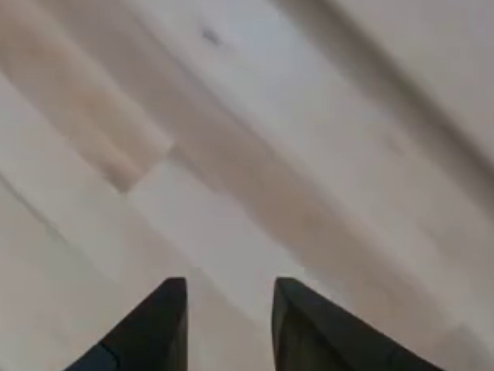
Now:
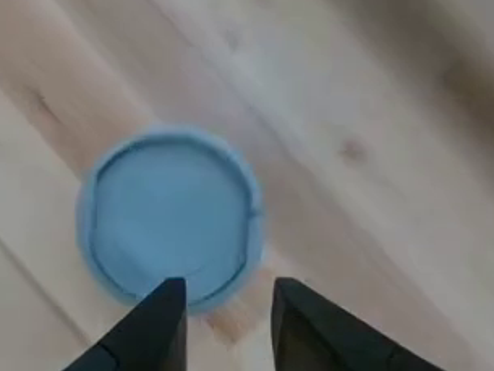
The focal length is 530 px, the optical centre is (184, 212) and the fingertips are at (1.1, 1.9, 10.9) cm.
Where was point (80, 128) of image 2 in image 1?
[1, 37]
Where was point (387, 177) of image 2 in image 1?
[242, 58]
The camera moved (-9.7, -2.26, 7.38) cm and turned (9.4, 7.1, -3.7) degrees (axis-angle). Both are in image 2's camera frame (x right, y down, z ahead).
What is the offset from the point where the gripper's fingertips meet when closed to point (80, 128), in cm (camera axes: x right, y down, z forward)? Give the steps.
Match in image 1: (1, 37)
Lens distortion: small
Without the rotation = (1, 37) rotated by (-9.4, -7.1, 3.7) degrees = (-57, 110)
Shift in x = -57 - 80 = -137 px
Pixels from centre = -57 - 184 = -241 px
Depth = (focal length * move right - pixels from centre * move ahead) / shift = (530 * (-9.7) - (-241) * 7.38) / (-137) = (-5141 - (-1778.58)) / (-137) = -3362.42 / (-137) = 24.5 cm
Right of the camera = (x - centre x) * depth / focal length = (80 - 184) * 24.5 / 530 = -4.8 cm
Down from the camera = (y - centre y) * depth / focal length = (128 - 212) * 24.5 / 530 = -3.9 cm
Offset = (right, down, depth) - fingertips = (-4.8, -3.9, 24.5) - (1.1, 1.9, 10.9) = (-5.9, -5.8, 13.6) cm
Between the fingers? no
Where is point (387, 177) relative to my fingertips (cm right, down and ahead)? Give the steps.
Match in image 1: (242, 58)
Lens distortion: small
Without the rotation = (242, 58) rotated by (-9.4, -7.1, 3.7) degrees = (182, 151)
Shift in x = 182 - 387 = -205 px
Pixels from centre = 182 - 184 = -2 px
Depth = (focal length * move right - pixels from centre * move ahead) / shift = (530 * (-9.7) - (-2) * 7.38) / (-205) = (-5141 - (-14.76)) / (-205) = -5126.24 / (-205) = 25.0 cm
Right of the camera = (x - centre x) * depth / focal length = (387 - 184) * 25.0 / 530 = 9.6 cm
Down from the camera = (y - centre y) * depth / focal length = (177 - 212) * 25.0 / 530 = -1.7 cm
Offset = (right, down, depth) - fingertips = (9.6, -1.7, 25.0) - (1.1, 1.9, 10.9) = (8.5, -3.6, 14.1) cm
Between the fingers? no
